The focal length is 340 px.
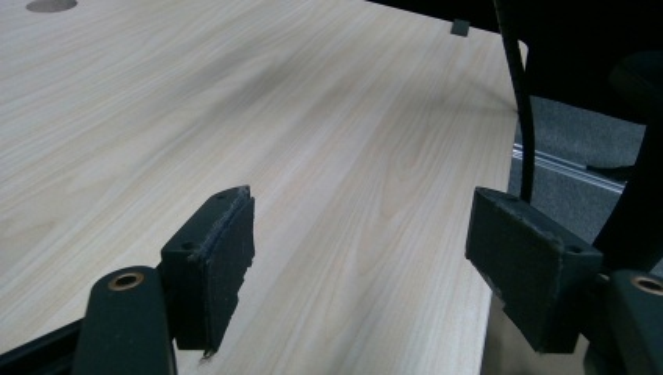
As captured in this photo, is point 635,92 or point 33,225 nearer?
point 33,225

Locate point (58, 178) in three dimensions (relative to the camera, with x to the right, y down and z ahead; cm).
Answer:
(-17.4, -0.6, 21.5)

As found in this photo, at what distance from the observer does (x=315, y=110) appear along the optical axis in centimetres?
28.6

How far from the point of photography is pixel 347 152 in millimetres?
252

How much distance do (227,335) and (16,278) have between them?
0.368 feet

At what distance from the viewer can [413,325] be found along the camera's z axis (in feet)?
0.553

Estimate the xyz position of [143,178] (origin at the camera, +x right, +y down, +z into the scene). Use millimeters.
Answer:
(-123, -6, 220)

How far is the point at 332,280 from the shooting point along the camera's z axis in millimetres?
182

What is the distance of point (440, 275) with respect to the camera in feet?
0.618

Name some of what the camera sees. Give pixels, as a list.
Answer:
- black cable (519, 94)

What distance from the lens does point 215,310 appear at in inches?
2.80

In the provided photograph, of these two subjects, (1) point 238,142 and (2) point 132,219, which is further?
(1) point 238,142

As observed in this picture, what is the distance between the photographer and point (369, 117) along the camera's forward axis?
0.931 ft

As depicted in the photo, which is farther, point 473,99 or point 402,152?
point 473,99

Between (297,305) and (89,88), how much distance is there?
0.857 ft

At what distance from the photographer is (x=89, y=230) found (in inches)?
7.52

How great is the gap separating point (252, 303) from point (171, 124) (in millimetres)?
162

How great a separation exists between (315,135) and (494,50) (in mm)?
270
